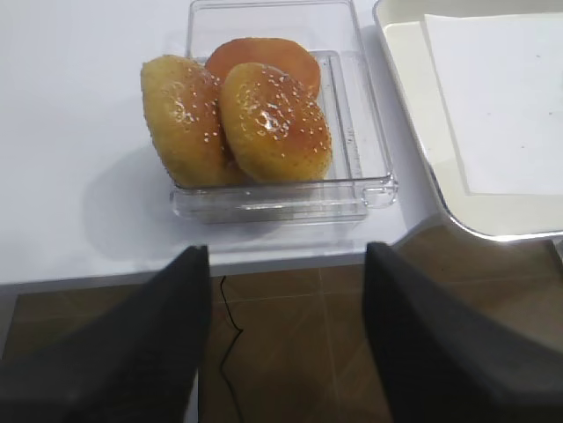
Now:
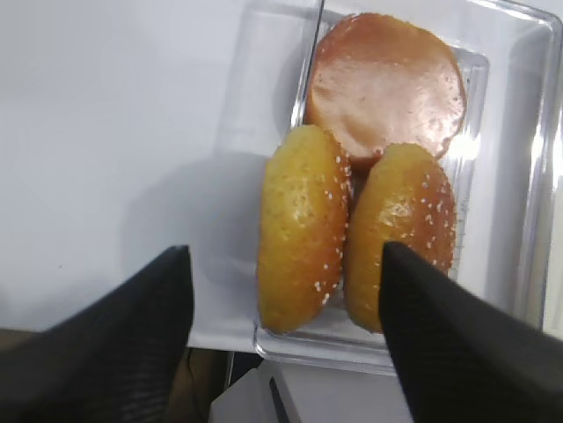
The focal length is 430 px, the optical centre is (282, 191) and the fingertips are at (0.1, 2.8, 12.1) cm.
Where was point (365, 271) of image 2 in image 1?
[236, 128]
